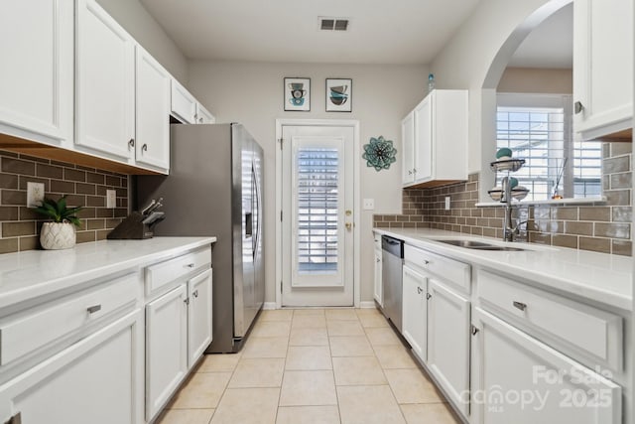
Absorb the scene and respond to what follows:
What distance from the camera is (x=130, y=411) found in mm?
1213

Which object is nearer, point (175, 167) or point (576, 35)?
point (576, 35)

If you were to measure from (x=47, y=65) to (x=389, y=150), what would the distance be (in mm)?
2802

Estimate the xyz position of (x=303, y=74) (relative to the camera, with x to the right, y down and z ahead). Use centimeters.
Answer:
(-16, -148, 324)

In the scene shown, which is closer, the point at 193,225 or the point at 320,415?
the point at 320,415

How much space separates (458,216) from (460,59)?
4.50ft

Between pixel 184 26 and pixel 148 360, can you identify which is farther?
pixel 184 26

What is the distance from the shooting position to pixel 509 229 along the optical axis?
1783mm

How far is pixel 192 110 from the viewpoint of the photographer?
8.39 ft

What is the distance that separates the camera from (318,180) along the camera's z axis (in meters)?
3.21

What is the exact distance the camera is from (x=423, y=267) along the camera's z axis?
1.90 m

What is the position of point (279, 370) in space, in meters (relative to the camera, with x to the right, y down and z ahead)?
(-0.25, 1.05, 1.99)

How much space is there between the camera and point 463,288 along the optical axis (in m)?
1.40

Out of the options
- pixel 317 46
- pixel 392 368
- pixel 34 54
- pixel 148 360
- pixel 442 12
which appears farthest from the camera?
pixel 317 46

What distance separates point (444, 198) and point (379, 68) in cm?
159

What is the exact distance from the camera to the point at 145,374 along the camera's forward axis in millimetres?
1328

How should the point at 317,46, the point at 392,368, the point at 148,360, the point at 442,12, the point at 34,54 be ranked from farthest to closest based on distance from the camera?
the point at 317,46 > the point at 442,12 > the point at 392,368 > the point at 148,360 > the point at 34,54

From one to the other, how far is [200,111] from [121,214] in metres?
1.18

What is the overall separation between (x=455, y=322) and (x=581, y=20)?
1331mm

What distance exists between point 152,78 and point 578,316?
2340 millimetres

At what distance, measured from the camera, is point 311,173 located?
3215mm

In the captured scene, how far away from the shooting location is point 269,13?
243 centimetres

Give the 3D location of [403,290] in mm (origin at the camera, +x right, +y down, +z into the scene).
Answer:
(650, 593, 2268)
